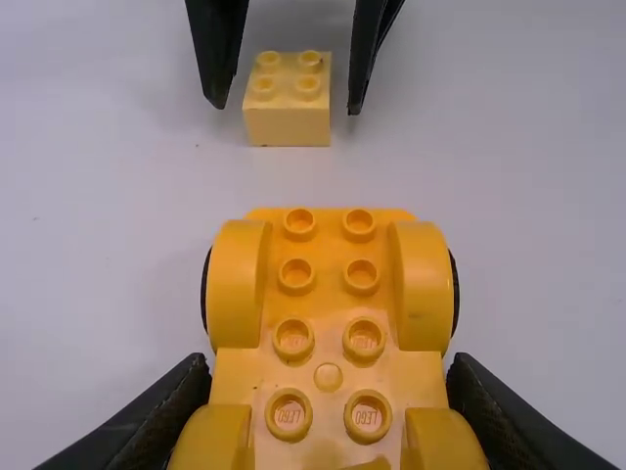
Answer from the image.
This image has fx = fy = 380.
Q1. Where is the yellow block @ (288, 92) left-right relative to the gripper fingers, and how far (millimeters)? Use signs: + is right.
A1. -13

Q2. How far forward is the yellow block @ (288, 92), measured from the fingertips along where the gripper points (millimeters)?
A2. 81

Q3. Find how much the yellow block @ (288, 92) is above or below the end effector axis, per the wrist camera. Report lengths in millimeters. Use signs: + is up.
A3. 59

